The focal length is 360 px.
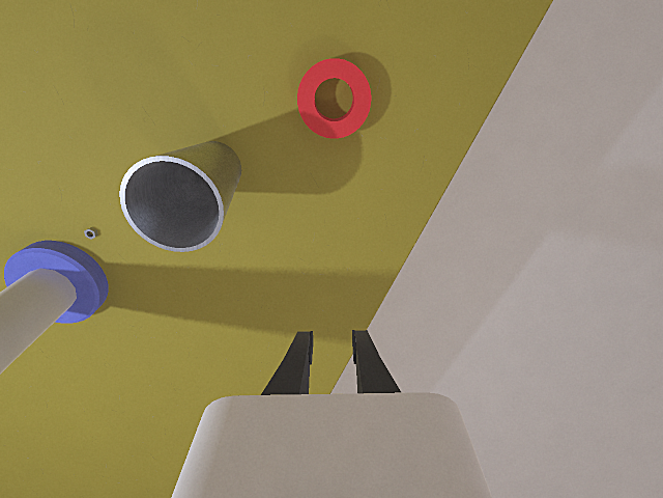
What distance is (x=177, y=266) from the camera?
37.0 cm

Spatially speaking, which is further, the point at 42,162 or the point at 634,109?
the point at 634,109

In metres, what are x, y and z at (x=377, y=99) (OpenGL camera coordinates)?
(0.039, 0.126, -0.301)

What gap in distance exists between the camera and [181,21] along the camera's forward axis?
0.897ft

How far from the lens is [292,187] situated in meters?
0.334

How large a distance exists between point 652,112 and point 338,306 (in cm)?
113.6

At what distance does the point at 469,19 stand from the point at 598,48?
912 mm

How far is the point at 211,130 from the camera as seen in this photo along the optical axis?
310mm

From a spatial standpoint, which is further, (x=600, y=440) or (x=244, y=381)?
(x=600, y=440)

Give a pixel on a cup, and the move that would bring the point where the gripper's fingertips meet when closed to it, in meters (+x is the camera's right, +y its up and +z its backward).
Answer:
[181, 195], offset (-0.124, 0.087, -0.118)

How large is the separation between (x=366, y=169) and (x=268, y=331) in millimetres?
214

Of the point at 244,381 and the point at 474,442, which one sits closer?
the point at 244,381

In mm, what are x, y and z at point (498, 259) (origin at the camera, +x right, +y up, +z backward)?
(554, -36, -1180)

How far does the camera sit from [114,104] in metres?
0.299

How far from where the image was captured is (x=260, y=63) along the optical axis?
0.942ft

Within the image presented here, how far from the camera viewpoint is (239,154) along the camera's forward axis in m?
0.319

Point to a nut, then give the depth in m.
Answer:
[89, 234], 0.350 m

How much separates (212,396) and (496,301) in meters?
1.085

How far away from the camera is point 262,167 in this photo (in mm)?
325
